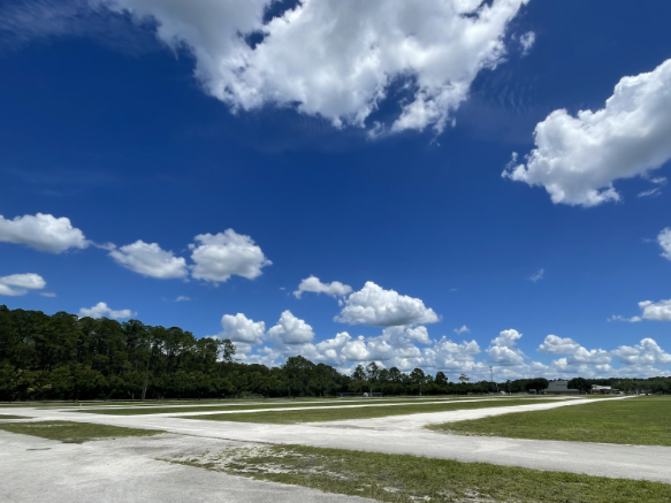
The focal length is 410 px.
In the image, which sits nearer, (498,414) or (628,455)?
(628,455)

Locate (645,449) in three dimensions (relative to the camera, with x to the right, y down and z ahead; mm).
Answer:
(10970, 7061, 12971)

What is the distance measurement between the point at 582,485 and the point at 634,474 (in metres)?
2.16

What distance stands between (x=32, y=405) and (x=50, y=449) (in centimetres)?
5289

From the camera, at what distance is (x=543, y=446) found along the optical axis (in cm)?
1438

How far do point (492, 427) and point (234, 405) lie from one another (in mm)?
39649

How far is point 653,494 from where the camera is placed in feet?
23.7

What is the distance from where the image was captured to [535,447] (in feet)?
46.4

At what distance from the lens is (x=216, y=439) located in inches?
707

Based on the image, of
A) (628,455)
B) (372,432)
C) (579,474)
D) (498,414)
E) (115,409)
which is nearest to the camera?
(579,474)

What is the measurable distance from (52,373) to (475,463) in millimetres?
86042

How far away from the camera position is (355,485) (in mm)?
8988

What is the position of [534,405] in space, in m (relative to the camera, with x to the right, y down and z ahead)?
(27.77, 21.67, 53.08)

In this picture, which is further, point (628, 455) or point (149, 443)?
point (149, 443)

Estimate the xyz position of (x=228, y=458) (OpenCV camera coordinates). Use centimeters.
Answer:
(-323, 653, 1290)

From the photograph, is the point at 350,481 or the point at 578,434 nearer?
the point at 350,481

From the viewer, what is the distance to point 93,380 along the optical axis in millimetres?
81100

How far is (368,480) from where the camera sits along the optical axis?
9393 mm

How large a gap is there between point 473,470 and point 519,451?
4.30m

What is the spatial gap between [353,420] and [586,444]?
17017 mm

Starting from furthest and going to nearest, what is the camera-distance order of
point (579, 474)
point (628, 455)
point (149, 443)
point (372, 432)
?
point (372, 432) → point (149, 443) → point (628, 455) → point (579, 474)

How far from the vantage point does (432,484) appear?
29.0ft

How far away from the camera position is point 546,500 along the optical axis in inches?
284
